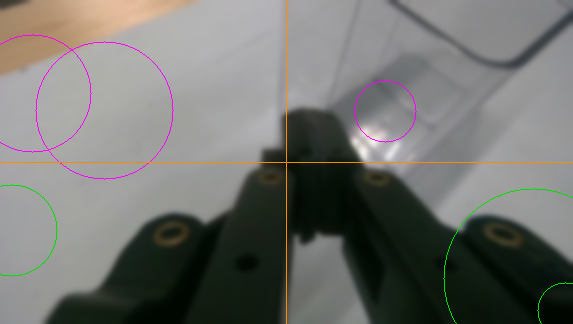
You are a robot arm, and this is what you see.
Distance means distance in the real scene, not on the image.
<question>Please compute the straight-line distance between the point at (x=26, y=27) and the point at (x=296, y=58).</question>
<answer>190 mm</answer>
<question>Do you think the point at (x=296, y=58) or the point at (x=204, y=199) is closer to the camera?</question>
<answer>The point at (x=204, y=199)</answer>
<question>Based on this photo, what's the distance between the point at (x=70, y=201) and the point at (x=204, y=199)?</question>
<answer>61 mm</answer>
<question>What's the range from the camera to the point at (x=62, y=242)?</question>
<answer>126 mm</answer>
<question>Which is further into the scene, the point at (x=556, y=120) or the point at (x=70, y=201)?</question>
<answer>The point at (x=556, y=120)</answer>
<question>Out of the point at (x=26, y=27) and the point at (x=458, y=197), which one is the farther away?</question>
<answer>The point at (x=26, y=27)</answer>
